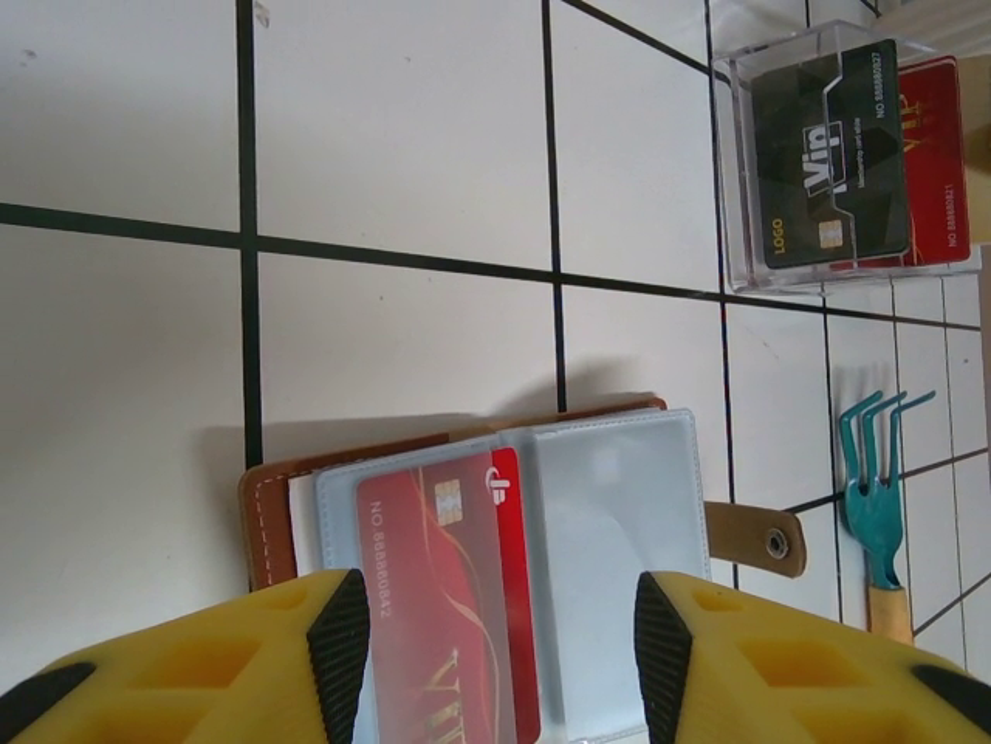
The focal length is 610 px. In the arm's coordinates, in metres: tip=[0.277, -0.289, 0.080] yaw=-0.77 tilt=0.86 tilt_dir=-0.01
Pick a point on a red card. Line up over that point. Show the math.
Red card: pixel (440, 605)
Going straight down, the gripper lands at: (335, 544)
Error right in the picture: about 0.027 m
Error up in the picture: about -0.018 m
Picture right, in the arm's axes = (cos(yaw), sin(yaw)) = (cos(-0.77), sin(-0.77)) = (0.718, -0.696)
Picture up, in the arm's axes = (-sin(yaw), cos(yaw)) = (0.696, 0.718)
Move = error right * picture right + error up * picture up = 0.027 * (0.718, -0.696) + (-0.018) * (0.696, 0.718) = (0.007, -0.032) m
Target = tip + move = (0.277, -0.289) + (0.007, -0.032) = (0.284, -0.321) m
Distance to move = sqrt(0.007^2 + (-0.032)^2) = 0.033 m
Lined up already (within 0.02 m)? 0.033 >= 0.02, so no
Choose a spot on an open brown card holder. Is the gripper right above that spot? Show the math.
Open brown card holder: pixel (271, 504)
Going straight down, the gripper lands at: (335, 544)
Error right in the picture: about -0.013 m
Error up in the picture: about 0.009 m
Picture right, in the arm's axes = (cos(yaw), sin(yaw)) = (cos(-0.77), sin(-0.77)) = (0.718, -0.696)
Picture up, in the arm's axes = (-sin(yaw), cos(yaw)) = (0.696, 0.718)
Move = error right * picture right + error up * picture up = -0.013 * (0.718, -0.696) + 0.009 * (0.696, 0.718) = (-0.003, 0.016) m
Target = tip + move = (0.277, -0.289) + (-0.003, 0.016) = (0.274, -0.273) m
Distance to move = sqrt((-0.003)^2 + 0.016^2) = 0.016 m
Lined up (within 0.02 m)? 0.016 < 0.02, so yes
